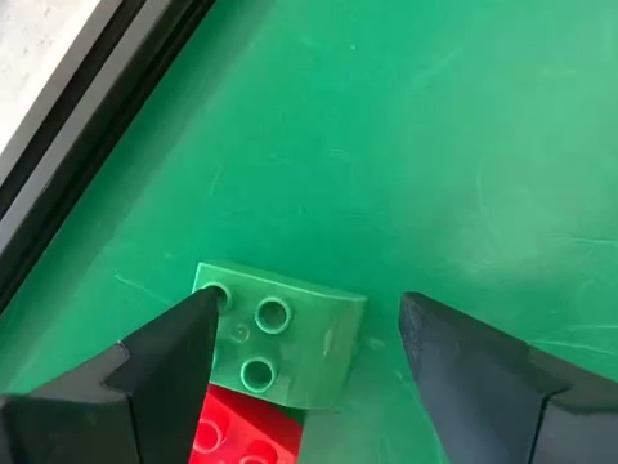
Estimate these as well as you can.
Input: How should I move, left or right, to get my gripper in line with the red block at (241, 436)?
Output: The answer is left.
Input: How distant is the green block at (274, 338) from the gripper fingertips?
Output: roughly 0.012 m
